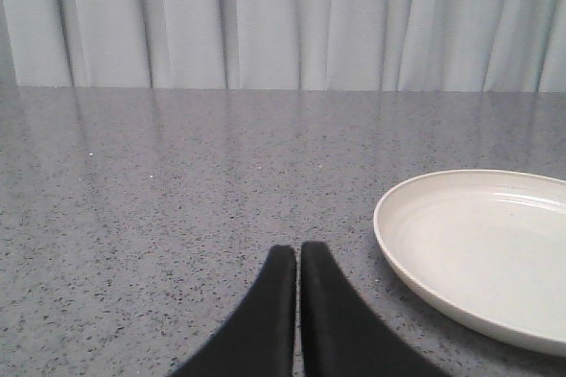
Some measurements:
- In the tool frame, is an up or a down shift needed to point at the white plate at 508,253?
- Down.
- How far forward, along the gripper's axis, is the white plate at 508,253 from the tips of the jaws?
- 0.172 metres.
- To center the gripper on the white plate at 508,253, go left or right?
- Right.
